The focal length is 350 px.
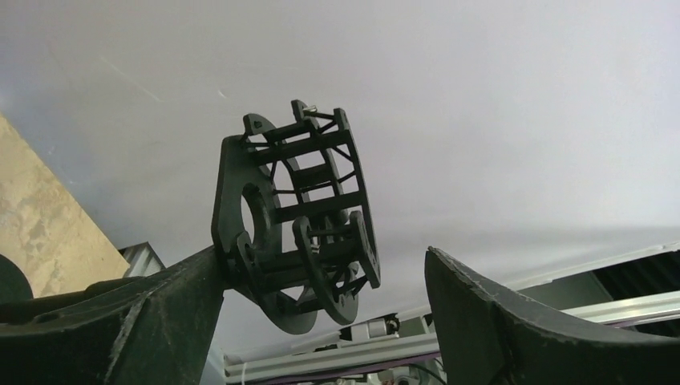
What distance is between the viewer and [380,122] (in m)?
0.38

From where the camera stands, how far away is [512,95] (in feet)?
1.27

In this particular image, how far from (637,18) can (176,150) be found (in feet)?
1.67

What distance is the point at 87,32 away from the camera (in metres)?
0.29

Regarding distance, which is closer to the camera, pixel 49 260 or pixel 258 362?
pixel 49 260

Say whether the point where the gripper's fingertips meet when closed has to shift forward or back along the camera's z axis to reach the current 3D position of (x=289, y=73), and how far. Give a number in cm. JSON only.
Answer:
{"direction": "forward", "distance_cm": 18.1}

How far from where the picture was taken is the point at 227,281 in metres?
0.14

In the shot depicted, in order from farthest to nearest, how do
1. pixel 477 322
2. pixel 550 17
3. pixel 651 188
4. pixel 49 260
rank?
pixel 651 188
pixel 550 17
pixel 49 260
pixel 477 322

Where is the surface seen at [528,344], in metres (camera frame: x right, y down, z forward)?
(0.036, 0.029, 0.066)

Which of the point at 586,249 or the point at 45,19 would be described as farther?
the point at 586,249

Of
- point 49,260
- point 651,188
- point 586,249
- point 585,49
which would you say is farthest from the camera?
point 586,249

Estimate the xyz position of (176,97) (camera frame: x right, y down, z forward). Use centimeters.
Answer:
(-16.5, -9.6, 33.4)

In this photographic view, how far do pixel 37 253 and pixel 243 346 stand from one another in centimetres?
36.6

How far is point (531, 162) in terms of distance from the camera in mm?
453

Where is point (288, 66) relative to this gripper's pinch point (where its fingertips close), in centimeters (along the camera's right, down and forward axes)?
(-4.6, -14.7, 17.7)

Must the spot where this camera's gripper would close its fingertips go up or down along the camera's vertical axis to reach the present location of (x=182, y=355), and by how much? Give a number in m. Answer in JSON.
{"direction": "down", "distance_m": 0.024}

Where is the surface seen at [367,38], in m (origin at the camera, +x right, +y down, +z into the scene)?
(0.021, -0.145, 0.317)

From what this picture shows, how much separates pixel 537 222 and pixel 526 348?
0.53 metres

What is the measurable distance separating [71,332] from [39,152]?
1.287 feet

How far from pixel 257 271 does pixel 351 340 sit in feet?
1.67

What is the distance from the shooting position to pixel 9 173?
29.1 cm

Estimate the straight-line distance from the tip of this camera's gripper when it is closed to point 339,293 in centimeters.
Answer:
1.9

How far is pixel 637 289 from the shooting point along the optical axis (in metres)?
1.70

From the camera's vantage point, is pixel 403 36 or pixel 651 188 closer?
pixel 403 36

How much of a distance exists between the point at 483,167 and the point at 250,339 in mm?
462

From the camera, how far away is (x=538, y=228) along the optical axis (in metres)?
0.54

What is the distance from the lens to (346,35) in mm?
314
